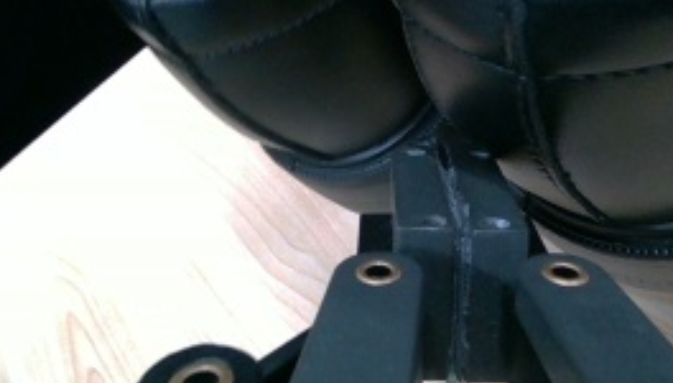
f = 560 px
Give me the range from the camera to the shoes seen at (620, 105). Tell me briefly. Maybe 2.8 inches.
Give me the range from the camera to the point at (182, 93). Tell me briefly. Maybe 17.7 inches.
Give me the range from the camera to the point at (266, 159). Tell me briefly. Maybe 14.2 inches.
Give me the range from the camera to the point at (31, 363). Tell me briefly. Maybe 14.0 inches.
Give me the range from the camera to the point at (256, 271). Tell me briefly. Maybe 12.4 inches.
